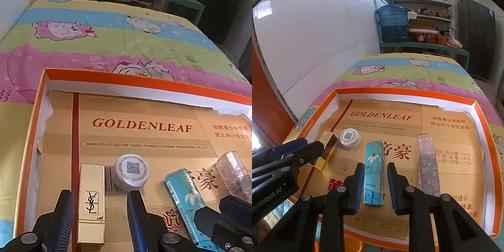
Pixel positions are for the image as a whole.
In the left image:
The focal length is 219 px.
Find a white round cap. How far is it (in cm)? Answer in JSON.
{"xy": [131, 172], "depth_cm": 16.9}
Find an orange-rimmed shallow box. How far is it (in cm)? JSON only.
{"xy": [31, 145], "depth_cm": 16.1}
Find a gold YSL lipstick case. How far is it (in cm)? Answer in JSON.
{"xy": [91, 202], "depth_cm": 14.4}
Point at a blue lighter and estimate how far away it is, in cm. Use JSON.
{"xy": [187, 202], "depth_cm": 16.0}
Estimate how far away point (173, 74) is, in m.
0.315
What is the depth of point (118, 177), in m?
0.167
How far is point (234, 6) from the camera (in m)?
1.640
